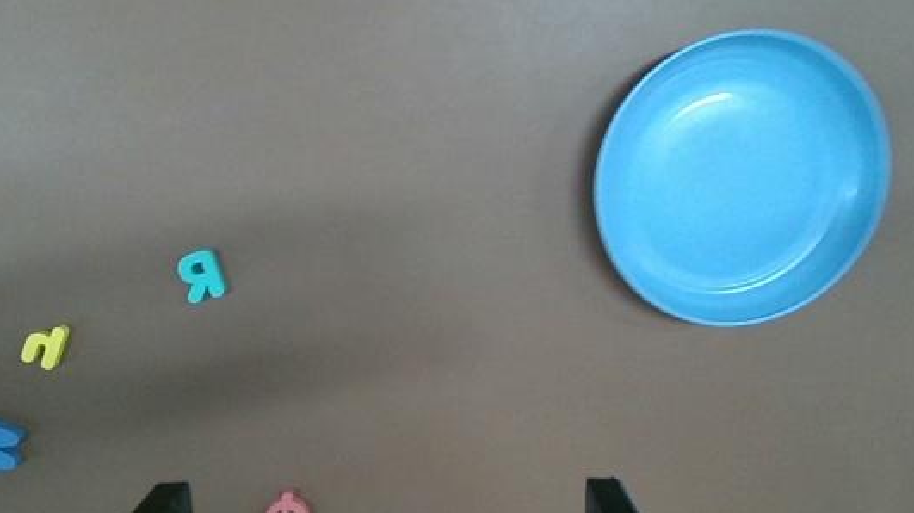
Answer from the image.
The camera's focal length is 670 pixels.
the blue plate distance to camera (millimeters) = 457
the blue plate width, estimated (millimeters) = 195
